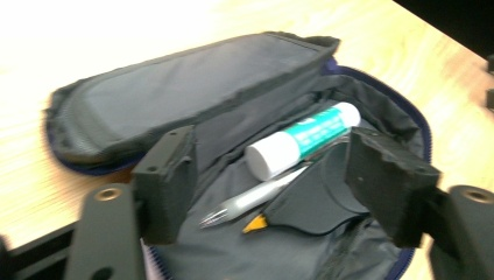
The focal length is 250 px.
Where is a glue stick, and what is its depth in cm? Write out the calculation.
Location: (280, 149)
Edges: (295, 124), (311, 153)
Apparent size = sqrt((311 - 295)**2 + (153 - 124)**2) = 33 px
Physical size ~ 2.2 cm
Depth = focal length * physical size / apparent size = 250 * 2.2 / 33 = 16.7 cm
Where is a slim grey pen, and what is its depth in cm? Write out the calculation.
Location: (262, 193)
Edges: (199, 224), (297, 175)
Apparent size = sqrt((297 - 199)**2 + (224 - 175)**2) = 110 px
Physical size ~ 7.1 cm
Depth = focal length * physical size / apparent size = 250 * 7.1 / 110 = 16.1 cm
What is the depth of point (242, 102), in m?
0.166
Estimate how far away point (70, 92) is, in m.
0.160
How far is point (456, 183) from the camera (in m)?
0.224
